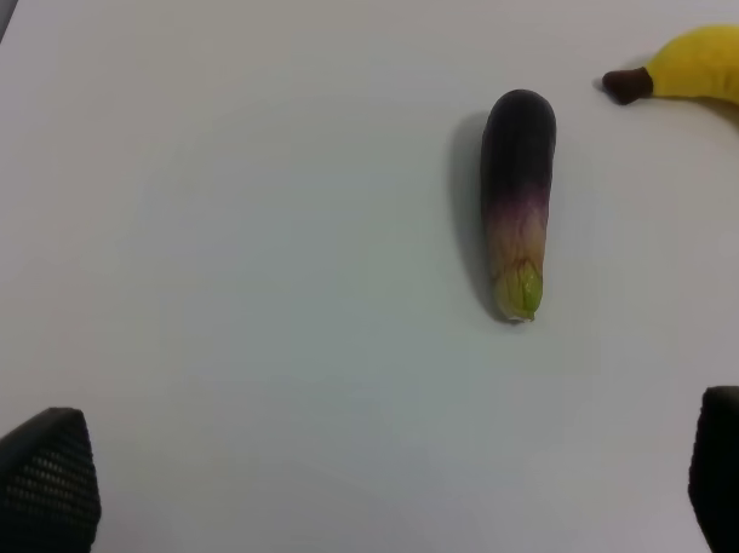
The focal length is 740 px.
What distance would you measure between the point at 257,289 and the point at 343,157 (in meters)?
0.11

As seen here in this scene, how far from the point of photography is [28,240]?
43.3 centimetres

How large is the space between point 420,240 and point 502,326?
0.237 feet

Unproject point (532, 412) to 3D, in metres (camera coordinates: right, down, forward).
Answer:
(0.084, 0.070, 0.383)

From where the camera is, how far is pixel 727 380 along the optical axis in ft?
1.30

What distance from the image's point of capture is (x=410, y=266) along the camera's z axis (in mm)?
430

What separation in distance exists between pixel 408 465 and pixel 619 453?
0.349 feet

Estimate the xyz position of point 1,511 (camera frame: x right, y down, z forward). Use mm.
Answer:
(-46, 30, 94)

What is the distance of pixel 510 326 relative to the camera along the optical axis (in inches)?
16.17

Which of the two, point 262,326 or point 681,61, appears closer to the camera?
point 262,326

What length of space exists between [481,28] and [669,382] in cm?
29.3

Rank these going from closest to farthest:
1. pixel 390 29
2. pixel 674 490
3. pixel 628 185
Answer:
pixel 674 490 → pixel 628 185 → pixel 390 29

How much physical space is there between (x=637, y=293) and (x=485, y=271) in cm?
8.7

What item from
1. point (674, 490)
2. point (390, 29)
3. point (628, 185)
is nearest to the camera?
point (674, 490)

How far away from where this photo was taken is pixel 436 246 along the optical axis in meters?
0.44

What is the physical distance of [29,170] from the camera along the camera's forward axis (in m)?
0.46

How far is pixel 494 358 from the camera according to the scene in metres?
0.40

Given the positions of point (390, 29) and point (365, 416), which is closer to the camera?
point (365, 416)

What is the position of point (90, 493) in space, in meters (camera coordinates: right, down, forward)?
(-0.045, 0.035, 0.121)

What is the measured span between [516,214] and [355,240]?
95 mm

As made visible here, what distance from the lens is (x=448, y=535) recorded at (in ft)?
1.14

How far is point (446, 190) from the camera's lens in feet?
1.52

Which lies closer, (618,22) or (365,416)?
(365,416)
